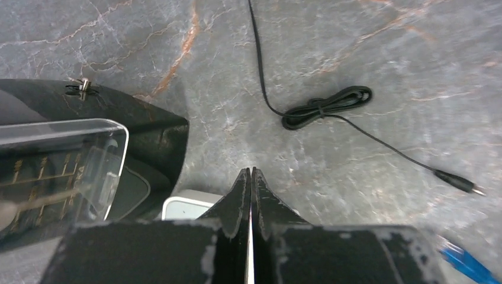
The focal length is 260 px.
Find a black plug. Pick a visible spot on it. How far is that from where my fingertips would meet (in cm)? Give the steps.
Where the fingertips would meet: at (251, 174), depth ~ 14.9 cm
Black plug: at (457, 181), depth ~ 17.9 cm
Ahead = object depth - fingertip depth = 17.9 - 14.9 = 3.0 cm
Right of the fingertips ~ 14.4 cm
Down from the fingertips ~ 0.9 cm
Straight-line distance = sqrt(ahead**2 + right**2 + down**2) = sqrt(3.0**2 + 14.4**2 + 0.9**2) = 14.7 cm
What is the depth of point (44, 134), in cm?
11.1
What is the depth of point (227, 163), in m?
0.206
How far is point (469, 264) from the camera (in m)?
0.176
